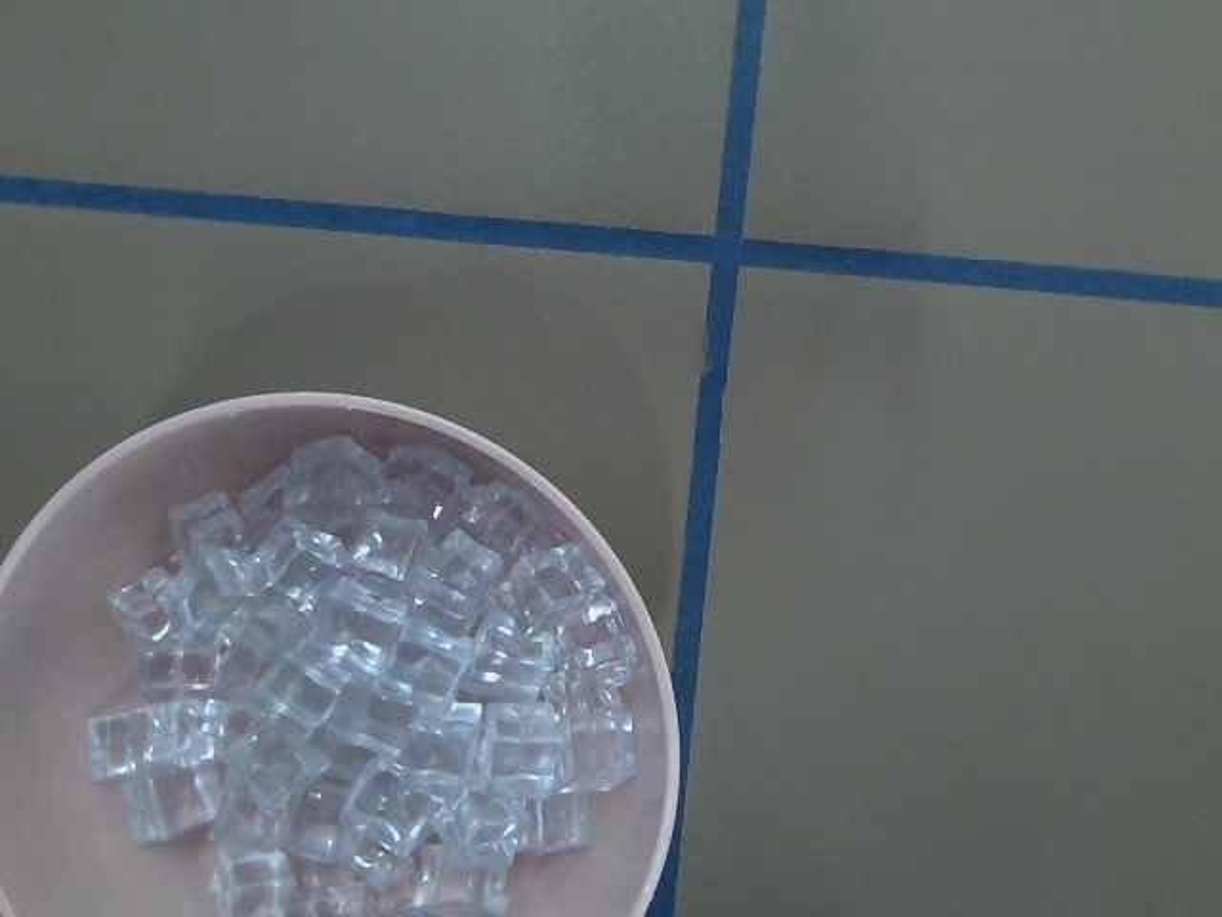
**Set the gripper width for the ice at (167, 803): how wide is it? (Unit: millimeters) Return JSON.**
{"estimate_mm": 21}

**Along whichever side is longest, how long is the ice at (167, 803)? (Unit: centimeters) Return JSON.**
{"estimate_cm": 3.0}

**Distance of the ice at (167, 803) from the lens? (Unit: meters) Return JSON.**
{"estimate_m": 0.290}

